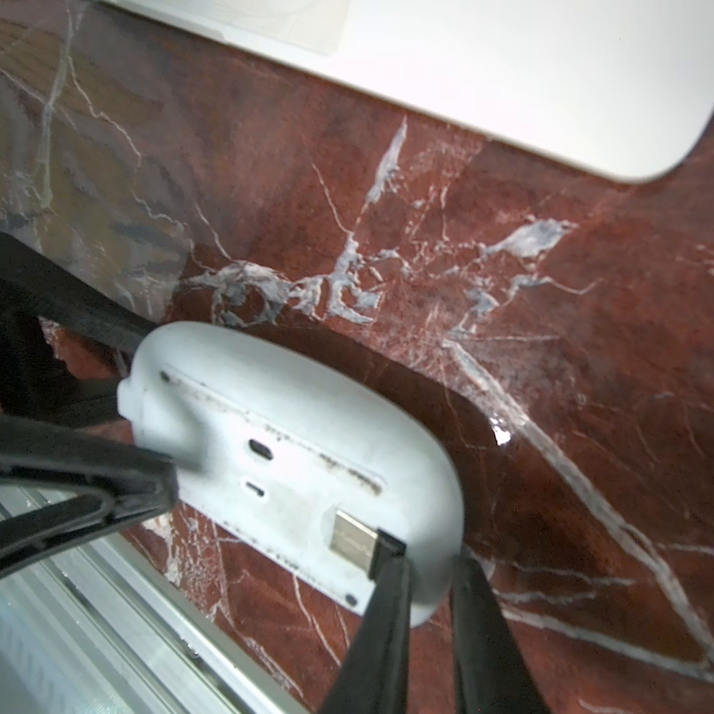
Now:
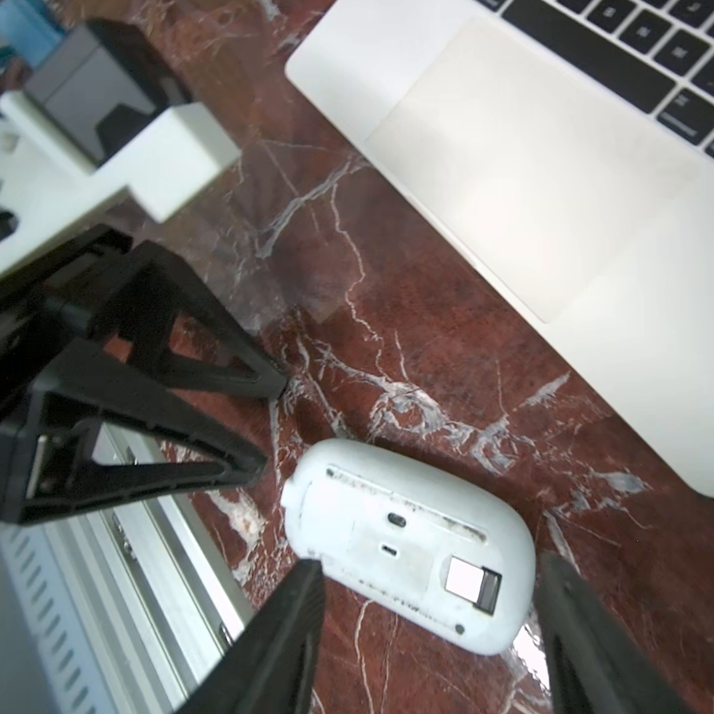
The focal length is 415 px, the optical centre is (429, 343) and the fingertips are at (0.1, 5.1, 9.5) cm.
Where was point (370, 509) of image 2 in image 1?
[223, 431]
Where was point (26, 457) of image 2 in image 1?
out of view
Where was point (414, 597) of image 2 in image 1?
[291, 552]
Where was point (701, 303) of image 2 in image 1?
out of view
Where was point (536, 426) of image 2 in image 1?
[392, 226]
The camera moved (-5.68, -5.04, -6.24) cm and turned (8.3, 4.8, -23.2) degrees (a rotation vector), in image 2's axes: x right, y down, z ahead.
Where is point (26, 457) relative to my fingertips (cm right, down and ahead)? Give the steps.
Match in image 1: out of view, so can't triangulate
Depth ≈ 12.8 cm
Right of the camera ≈ -12.5 cm
Down from the camera ≈ 3.3 cm
Offset = (right, down, depth) − fingertips = (-12.5, 3.3, 12.8) − (0.1, 5.1, 9.5) = (-12.6, -1.8, 3.3) cm
Is that point where the fingertips would close? no
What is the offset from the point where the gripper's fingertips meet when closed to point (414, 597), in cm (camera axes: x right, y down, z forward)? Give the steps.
Match in image 1: (291, 552)
Lens distortion: small
Corrected for the turn = (291, 552) rotated by (-8.3, -4.8, 23.2) degrees = (145, 552)
Disparity in x = 145 − 414 = -269 px
Pixels from centre = 145 − 429 = -284 px
Depth = (focal length × move right − pixels from centre × move ahead) ÷ disparity = (415 × (-5.68) − (-284) × (-6.24)) ÷ (-269) = (-2357.2 − 1772.16) ÷ (-269) = -4129.36 ÷ (-269) = 15.4 cm
Right of the camera ≈ -0.6 cm
Down from the camera ≈ 8.8 cm
Offset = (right, down, depth) − fingertips = (-0.6, 8.8, 15.4) − (0.1, 5.1, 9.5) = (-0.7, 3.7, 5.9) cm
Is that point where the fingertips would close? no
